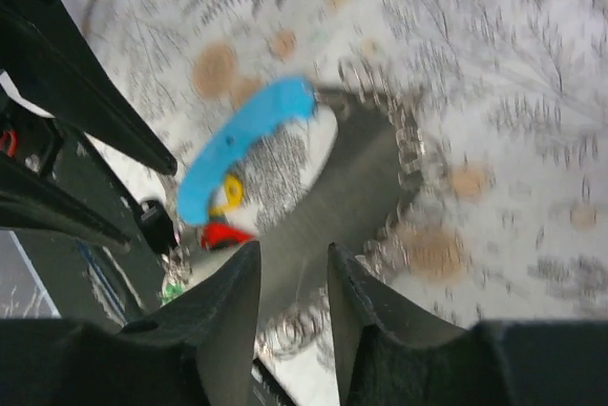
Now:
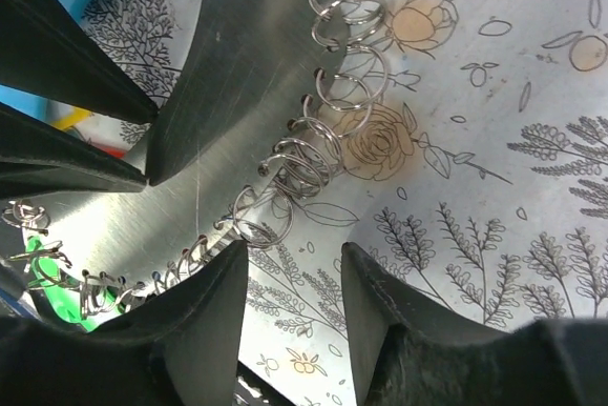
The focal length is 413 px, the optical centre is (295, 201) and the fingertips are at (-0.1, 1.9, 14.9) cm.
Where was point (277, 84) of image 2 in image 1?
[370, 206]
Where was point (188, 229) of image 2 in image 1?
[290, 296]
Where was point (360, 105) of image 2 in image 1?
[425, 228]
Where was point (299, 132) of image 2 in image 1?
[381, 239]
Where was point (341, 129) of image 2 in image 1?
[410, 242]
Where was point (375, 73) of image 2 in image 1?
[437, 208]
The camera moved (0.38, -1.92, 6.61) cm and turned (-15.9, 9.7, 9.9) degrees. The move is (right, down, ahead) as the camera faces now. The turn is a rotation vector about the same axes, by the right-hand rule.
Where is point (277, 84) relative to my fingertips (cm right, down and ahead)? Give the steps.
Match in image 1: (370, 206)
Lens distortion: small
Without the rotation = (370, 206) rotated by (15.9, -9.7, -9.9) degrees = (290, 83)
Disparity in x = 290 − 277 = 13 px
Pixels from centre = 290 − 295 = -5 px
Depth = (focal length × move right − pixels from centre × move ahead) / disparity = (413 × 0.38 − (-5) × 6.61) / 13 = (156.94 − (-33.05)) / 13 = 189.99 / 13 = 14.6 cm
Right of the camera = (x − centre x) × depth / focal length = (277 − 295) × 14.6 / 413 = -0.6 cm
Down from the camera = (y − centre y) × depth / focal length = (84 − 201) × 14.6 / 413 = -4.1 cm
Offset = (right, down, depth) − fingertips = (-0.6, -4.1, 14.6) − (-0.1, 1.9, 14.9) = (-0.5, -6.0, -0.3) cm
Between the fingers? no
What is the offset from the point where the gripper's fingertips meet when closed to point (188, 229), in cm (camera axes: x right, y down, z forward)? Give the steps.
Match in image 1: (290, 296)
Lens distortion: small
Without the rotation = (290, 296) rotated by (15.9, -9.7, -9.9) degrees = (227, 186)
Disparity in y = 186 − 229 = -43 px
Pixels from centre = 186 − 201 = -15 px
Depth = (focal length × move down − pixels from centre × move ahead) / disparity = (413 × (-1.92) − (-15) × 6.61) / (-43) = (-792.96 − (-99.15)) / (-43) = -693.81 / (-43) = 16.1 cm
Right of the camera = (x − centre x) × depth / focal length = (188 − 295) × 16.1 / 413 = -4.2 cm
Down from the camera = (y − centre y) × depth / focal length = (229 − 201) × 16.1 / 413 = 1.1 cm
Offset = (right, down, depth) − fingertips = (-4.2, 1.1, 16.1) − (-0.1, 1.9, 14.9) = (-4.1, -0.8, 1.2) cm
Between the fingers? maybe
